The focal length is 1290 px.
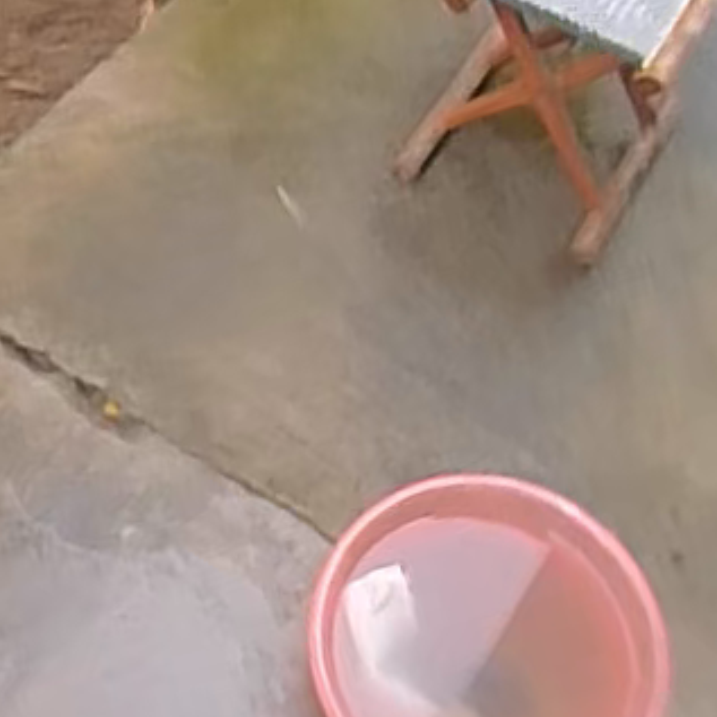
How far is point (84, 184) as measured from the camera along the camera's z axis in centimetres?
154.4

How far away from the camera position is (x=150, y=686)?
1229mm

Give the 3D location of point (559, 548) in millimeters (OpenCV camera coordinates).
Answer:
(182, 174, 1179)

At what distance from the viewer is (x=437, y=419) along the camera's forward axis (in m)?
1.438

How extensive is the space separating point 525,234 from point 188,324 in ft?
1.408

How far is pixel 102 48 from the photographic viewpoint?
5.551 feet

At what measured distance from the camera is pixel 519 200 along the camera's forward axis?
1.597 m

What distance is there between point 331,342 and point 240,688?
1.381ft

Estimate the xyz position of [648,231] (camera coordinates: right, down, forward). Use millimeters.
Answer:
(351, -152, 1613)

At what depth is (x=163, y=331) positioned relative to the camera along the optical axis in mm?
1440

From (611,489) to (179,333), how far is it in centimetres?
50.7

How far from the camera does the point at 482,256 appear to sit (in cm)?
157.1

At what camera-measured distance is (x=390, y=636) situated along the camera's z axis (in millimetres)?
1184

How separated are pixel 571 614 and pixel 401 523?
183 mm

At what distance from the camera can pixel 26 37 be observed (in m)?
1.705

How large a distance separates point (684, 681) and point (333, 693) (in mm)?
376

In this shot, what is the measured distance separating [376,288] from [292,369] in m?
0.160

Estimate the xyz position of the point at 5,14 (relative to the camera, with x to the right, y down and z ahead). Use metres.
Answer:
(-0.479, -0.464, 1.737)
